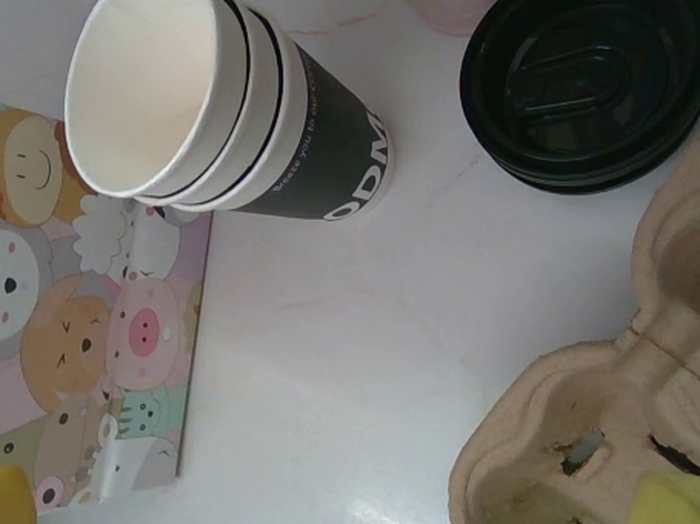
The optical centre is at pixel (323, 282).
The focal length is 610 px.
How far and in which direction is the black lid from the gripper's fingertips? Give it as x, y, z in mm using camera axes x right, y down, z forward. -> (104, -114, 148)
